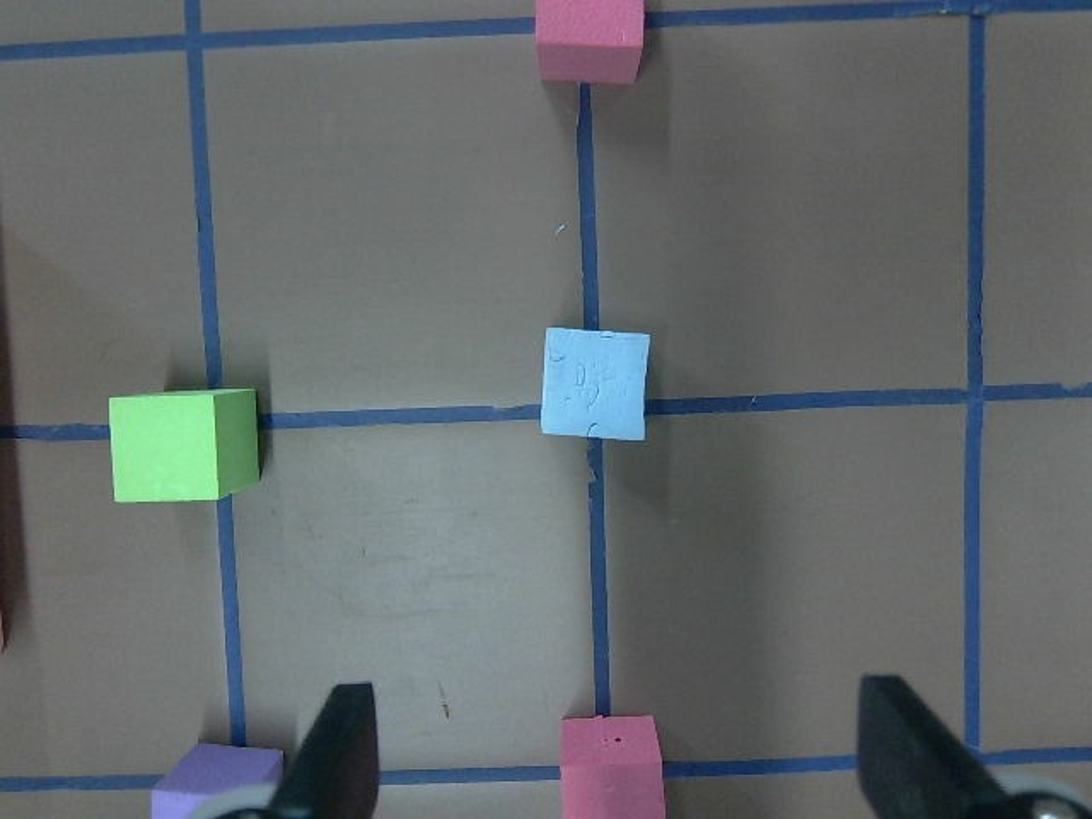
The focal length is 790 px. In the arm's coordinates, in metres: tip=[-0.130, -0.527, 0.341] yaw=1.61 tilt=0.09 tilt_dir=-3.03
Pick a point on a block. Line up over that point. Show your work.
Block: pixel (180, 444)
Where the gripper would land: (578, 488)
Error right in the picture ≈ -0.231 m
Error up in the picture ≈ 0.035 m
Picture right, in the arm's axes = (cos(yaw), sin(yaw)) = (cos(1.61), sin(1.61)) = (-0.039, 0.999)
Picture up, in the arm's axes = (-sin(yaw), cos(yaw)) = (-0.999, -0.039)
Move = error right × picture right + error up × picture up = -0.231 × (-0.039, 0.999) + 0.035 × (-0.999, -0.039) = (-0.026, -0.232) m
Goal = tip + move = (-0.130, -0.527) + (-0.026, -0.232) = (-0.156, -0.759) m
Distance to move = √((-0.026)² + (-0.232)²) = 0.233 m
Lined up already (within 0.02 m)? 0.233 ≥ 0.02, so no
